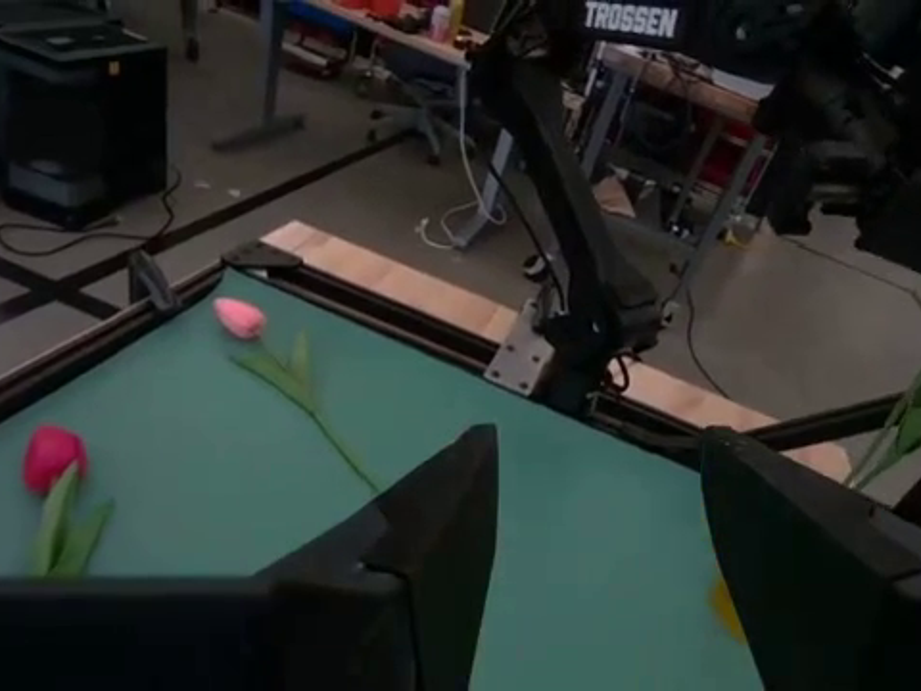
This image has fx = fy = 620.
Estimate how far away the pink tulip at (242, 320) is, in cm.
58.6
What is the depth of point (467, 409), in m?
0.59
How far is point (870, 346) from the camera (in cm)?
344.5
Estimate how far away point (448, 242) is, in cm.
286.2
